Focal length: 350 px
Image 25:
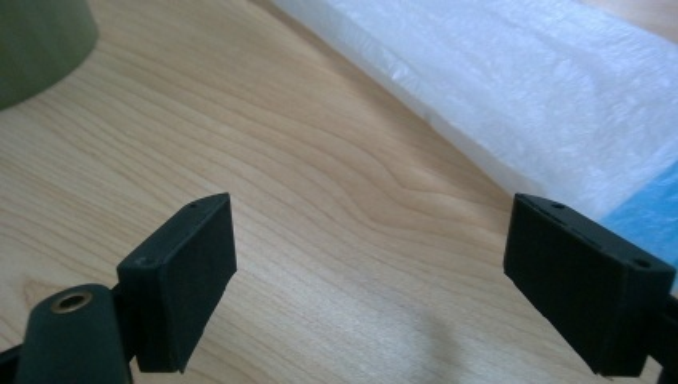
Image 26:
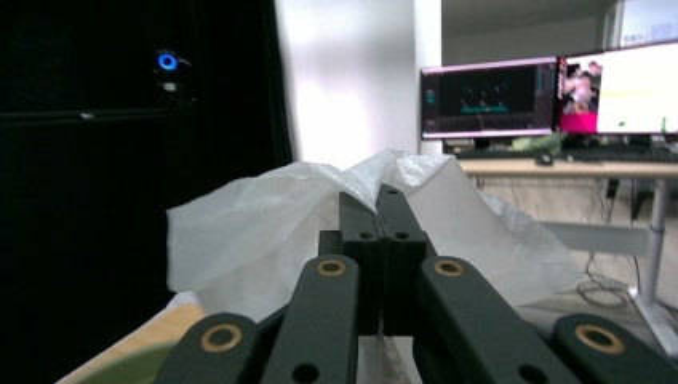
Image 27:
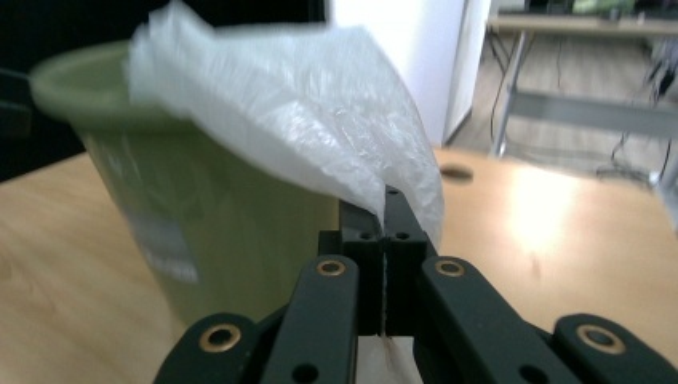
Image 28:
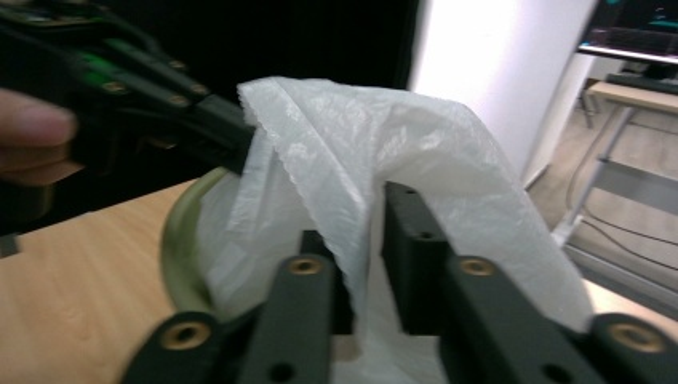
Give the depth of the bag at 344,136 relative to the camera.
4.3 inches
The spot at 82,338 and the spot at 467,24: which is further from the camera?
the spot at 467,24
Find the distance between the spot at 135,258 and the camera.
17.2 inches
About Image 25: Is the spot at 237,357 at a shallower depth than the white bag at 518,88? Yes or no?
yes
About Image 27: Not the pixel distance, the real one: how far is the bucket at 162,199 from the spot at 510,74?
74.7 inches
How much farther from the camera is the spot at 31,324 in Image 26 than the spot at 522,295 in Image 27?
30.8 inches
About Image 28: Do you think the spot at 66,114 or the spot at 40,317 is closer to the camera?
the spot at 66,114
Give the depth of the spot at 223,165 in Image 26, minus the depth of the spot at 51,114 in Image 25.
56.5 inches
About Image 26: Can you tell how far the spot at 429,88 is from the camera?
67.8 inches
